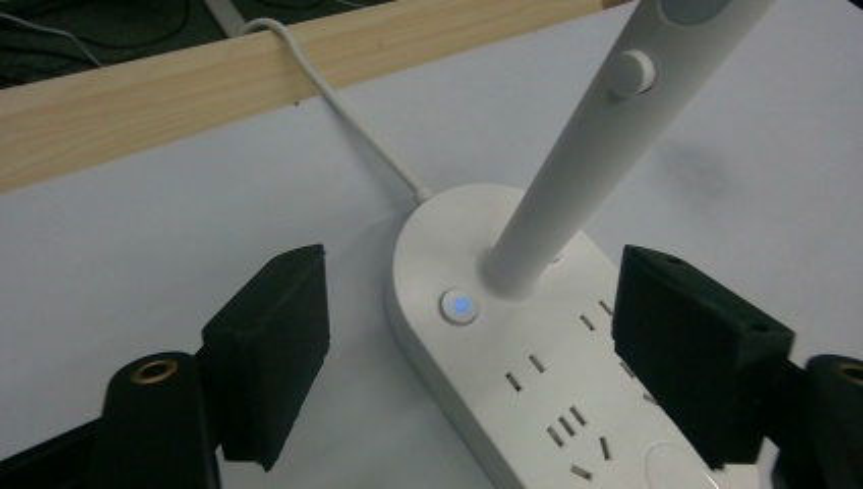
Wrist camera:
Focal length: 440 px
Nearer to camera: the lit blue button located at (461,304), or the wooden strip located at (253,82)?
The lit blue button
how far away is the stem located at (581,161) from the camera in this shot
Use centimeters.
12.0 centimeters
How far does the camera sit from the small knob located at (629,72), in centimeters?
9.4 centimeters
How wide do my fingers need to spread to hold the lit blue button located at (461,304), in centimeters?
1.5 centimeters
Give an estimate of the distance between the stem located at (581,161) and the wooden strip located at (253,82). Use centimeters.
24.4 centimeters
